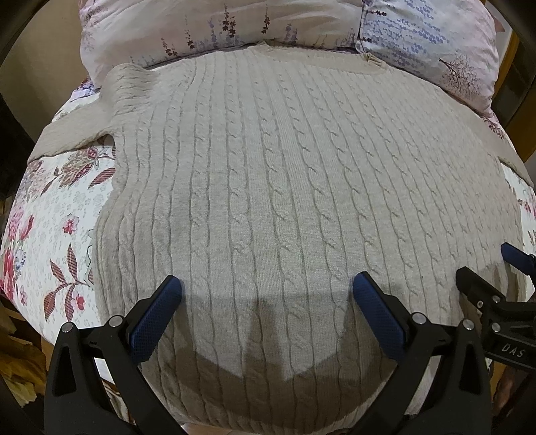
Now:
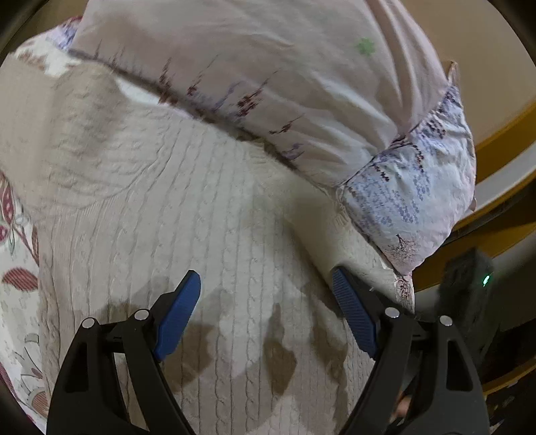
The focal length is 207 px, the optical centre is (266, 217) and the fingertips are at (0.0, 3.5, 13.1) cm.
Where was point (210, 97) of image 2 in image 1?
[205, 39]
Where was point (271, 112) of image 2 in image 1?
[247, 18]
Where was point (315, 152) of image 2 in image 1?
[304, 23]
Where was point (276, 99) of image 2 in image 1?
[242, 9]
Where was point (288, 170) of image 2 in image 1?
[300, 49]
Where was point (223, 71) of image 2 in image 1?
[196, 19]
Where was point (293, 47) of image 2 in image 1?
out of view
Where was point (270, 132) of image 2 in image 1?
[262, 32]
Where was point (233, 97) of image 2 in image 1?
[217, 27]
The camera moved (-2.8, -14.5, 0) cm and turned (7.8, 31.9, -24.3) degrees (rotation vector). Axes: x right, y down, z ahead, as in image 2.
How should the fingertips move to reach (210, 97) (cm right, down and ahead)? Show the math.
Same point in image 1: (205, 39)
Lens distortion: too large to triangulate
Depth: about 19.7 cm
Right of the camera: about -6.3 cm
Down from the camera: about -13.4 cm
From the fingertips = (right, down, depth) - fingertips = (-6.3, -13.4, 19.7) - (0.0, 3.5, 13.1) = (-6.3, -16.9, 6.6) cm
Would closing now pinch that exact spot? no
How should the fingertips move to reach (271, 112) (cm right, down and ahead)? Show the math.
Same point in image 1: (247, 18)
Lens distortion: too large to triangulate
Depth: about 21.3 cm
Right of the camera: about 0.6 cm
Down from the camera: about -11.9 cm
From the fingertips = (right, down, depth) - fingertips = (0.6, -11.9, 21.3) - (0.0, 3.5, 13.1) = (0.6, -15.4, 8.2) cm
Would closing now pinch that exact spot? no
